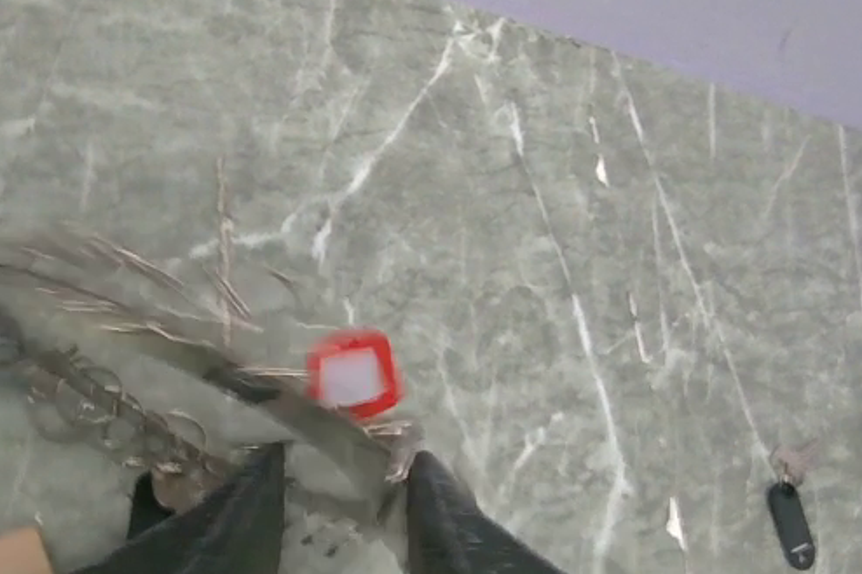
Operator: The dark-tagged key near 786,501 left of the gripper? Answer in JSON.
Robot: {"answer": false}
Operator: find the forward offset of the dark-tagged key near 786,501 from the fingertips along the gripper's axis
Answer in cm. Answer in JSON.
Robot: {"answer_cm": 12.7}
